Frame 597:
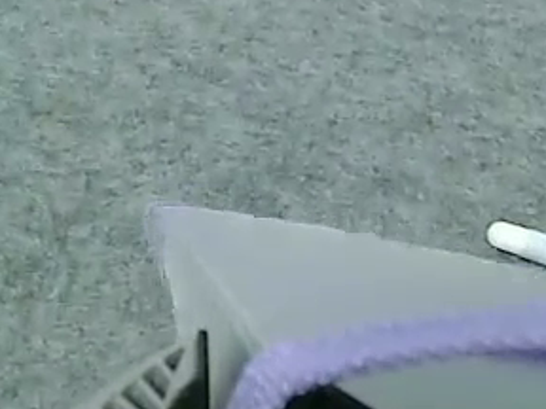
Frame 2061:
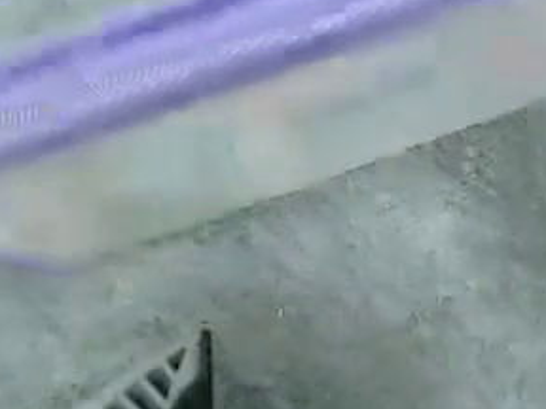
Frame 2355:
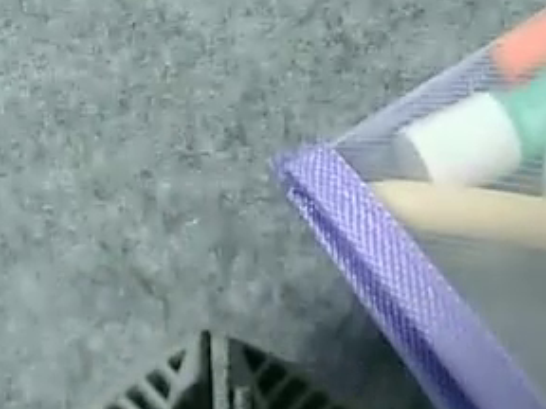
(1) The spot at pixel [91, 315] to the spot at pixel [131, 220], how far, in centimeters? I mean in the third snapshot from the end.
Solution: 4cm
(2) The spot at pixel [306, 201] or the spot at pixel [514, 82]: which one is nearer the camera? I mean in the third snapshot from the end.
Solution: the spot at pixel [306, 201]
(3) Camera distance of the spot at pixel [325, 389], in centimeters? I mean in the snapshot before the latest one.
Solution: 29cm
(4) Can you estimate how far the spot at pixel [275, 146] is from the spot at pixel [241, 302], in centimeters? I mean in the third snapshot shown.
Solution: 4cm
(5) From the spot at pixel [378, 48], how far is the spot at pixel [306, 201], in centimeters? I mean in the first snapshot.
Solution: 11cm
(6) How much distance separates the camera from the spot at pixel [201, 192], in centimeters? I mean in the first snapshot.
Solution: 34cm
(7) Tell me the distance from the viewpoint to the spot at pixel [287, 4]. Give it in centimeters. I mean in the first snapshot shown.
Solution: 43cm
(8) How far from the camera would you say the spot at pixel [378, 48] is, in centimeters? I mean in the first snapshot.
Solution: 42cm
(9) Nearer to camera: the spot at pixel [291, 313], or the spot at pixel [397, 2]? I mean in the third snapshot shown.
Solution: the spot at pixel [291, 313]
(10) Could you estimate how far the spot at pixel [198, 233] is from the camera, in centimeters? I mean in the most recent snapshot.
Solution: 20cm
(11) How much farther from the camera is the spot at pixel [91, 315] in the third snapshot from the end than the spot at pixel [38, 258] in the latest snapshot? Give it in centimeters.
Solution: 9cm
